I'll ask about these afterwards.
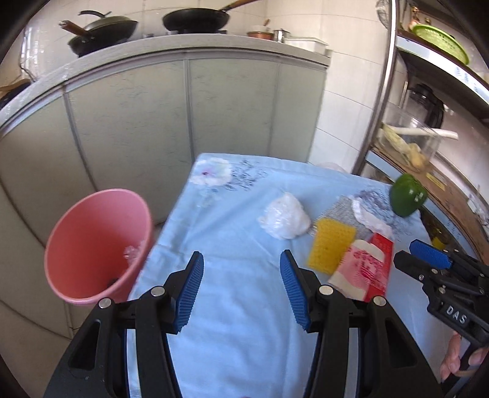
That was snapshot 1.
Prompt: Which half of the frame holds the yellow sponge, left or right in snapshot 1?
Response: right

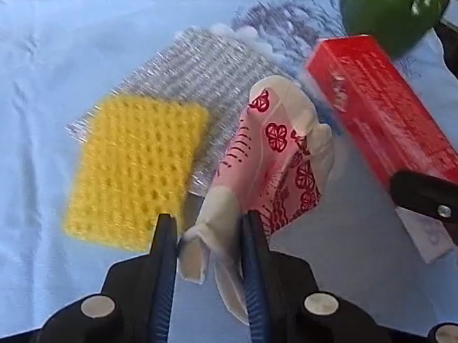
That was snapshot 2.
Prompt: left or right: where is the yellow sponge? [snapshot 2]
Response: left

